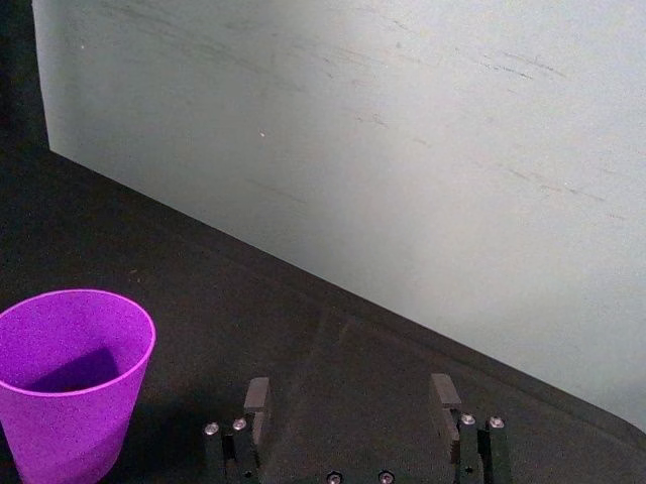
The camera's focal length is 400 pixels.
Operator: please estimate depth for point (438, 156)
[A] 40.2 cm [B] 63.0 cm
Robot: B
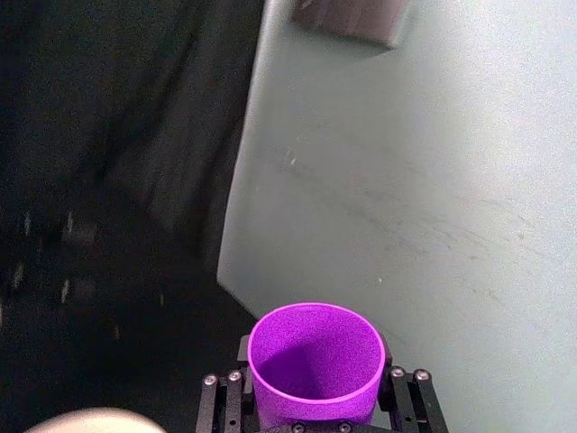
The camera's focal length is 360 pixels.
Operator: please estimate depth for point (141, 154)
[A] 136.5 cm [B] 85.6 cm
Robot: B
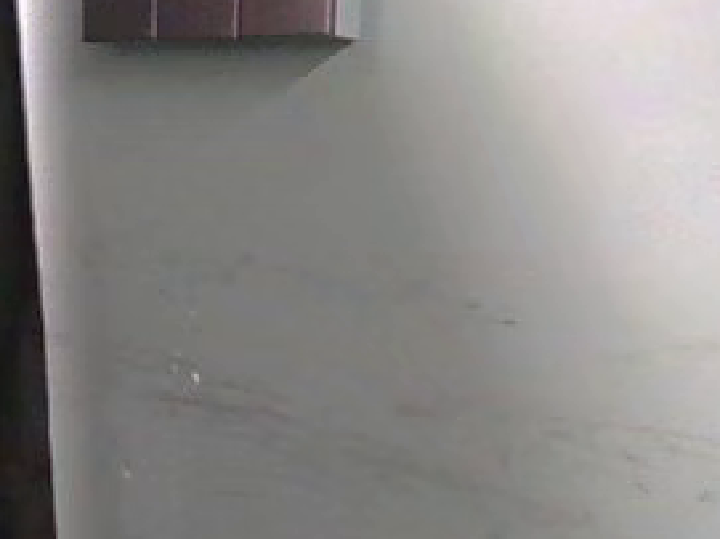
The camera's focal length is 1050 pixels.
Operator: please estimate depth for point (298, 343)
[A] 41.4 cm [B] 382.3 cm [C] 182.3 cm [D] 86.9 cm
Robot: D
